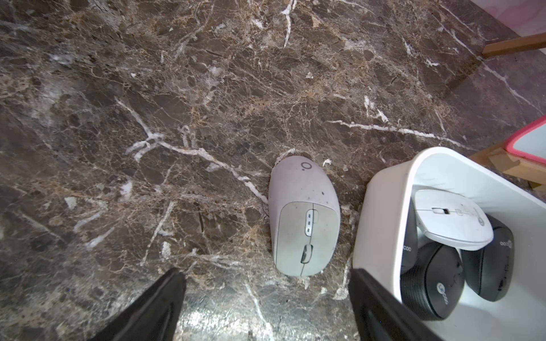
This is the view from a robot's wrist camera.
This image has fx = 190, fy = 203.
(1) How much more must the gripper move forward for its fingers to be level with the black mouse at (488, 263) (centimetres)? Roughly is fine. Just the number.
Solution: 9
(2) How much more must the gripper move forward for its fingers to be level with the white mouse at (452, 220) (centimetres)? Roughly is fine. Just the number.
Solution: 10
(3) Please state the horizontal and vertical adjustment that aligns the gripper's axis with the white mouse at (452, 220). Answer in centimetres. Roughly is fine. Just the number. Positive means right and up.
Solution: 20, -5
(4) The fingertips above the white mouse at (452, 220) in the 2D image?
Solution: no
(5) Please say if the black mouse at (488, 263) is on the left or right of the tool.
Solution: right
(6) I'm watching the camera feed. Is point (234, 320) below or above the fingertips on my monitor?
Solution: below
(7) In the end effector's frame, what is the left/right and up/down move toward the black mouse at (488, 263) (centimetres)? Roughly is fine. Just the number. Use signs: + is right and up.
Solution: 26, -11
